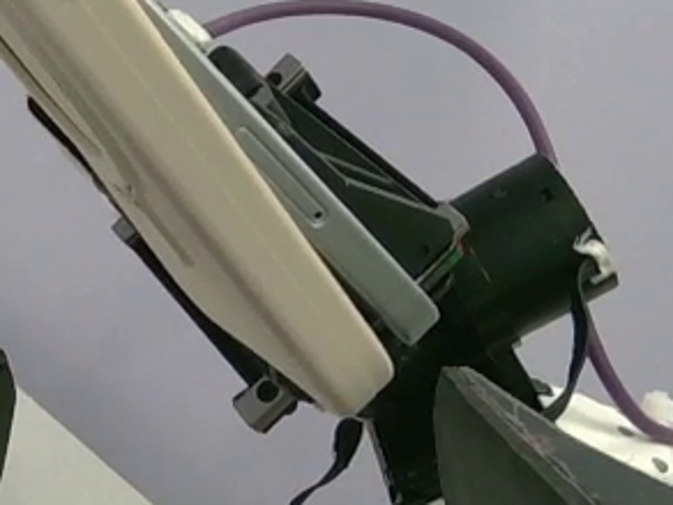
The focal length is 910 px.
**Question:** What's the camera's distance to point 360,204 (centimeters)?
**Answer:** About 23.0 centimeters.

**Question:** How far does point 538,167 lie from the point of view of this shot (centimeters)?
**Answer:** About 35.2 centimeters.

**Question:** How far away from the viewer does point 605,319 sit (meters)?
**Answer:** About 0.812 meters.

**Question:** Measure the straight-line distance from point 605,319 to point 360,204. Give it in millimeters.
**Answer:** About 628 millimeters.

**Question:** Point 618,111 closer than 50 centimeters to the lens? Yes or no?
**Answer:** No.

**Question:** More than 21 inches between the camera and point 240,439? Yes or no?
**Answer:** Yes.

